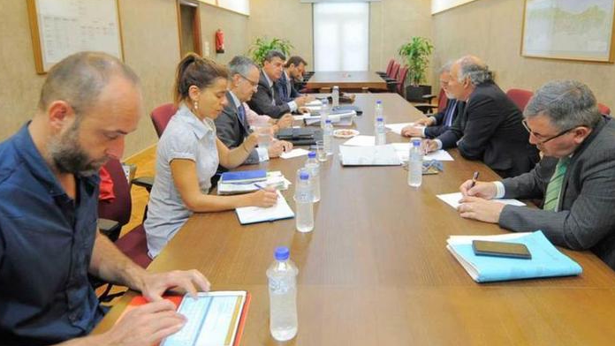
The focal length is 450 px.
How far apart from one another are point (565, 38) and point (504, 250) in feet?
12.9

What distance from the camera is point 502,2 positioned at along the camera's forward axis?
607 cm

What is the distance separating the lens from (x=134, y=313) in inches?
38.7

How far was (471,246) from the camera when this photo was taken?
1354 mm

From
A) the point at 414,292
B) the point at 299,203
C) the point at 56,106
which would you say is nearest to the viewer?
the point at 56,106

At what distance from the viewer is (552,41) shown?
4.62 m

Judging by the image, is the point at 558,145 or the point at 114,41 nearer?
the point at 558,145

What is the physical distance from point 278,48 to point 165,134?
30.5 ft

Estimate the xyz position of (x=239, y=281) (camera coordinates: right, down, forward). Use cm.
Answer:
(-18, 29, 124)

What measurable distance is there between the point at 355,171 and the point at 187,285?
125 cm

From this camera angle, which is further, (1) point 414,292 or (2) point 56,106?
(1) point 414,292

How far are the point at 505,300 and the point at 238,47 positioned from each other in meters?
9.62

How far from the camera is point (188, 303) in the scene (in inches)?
44.4

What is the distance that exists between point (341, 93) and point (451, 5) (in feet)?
14.0

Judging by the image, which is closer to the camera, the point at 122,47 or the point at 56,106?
the point at 56,106

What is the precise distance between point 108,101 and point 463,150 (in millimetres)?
2015

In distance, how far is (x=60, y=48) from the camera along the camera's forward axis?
149 inches

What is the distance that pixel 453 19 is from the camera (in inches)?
344

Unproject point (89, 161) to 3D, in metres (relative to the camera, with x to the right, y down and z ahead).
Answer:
(-0.50, -0.03, 1.04)

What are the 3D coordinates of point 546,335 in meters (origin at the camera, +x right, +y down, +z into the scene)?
(0.52, 0.35, 0.99)

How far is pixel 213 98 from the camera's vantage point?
1943 millimetres

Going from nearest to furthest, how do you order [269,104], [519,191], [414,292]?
1. [414,292]
2. [519,191]
3. [269,104]

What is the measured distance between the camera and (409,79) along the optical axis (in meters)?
10.7
